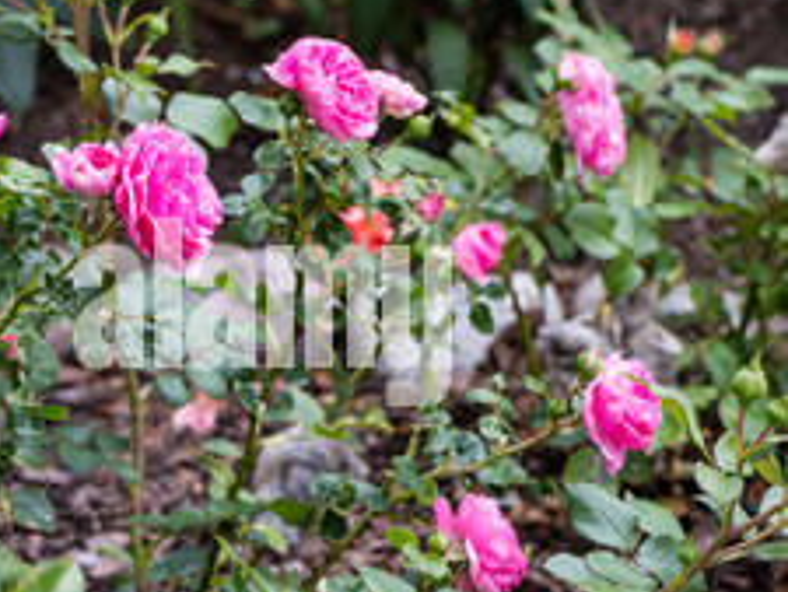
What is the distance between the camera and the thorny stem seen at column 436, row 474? The camera is 1.5 m from the thorny stem seen at column 436, row 474.
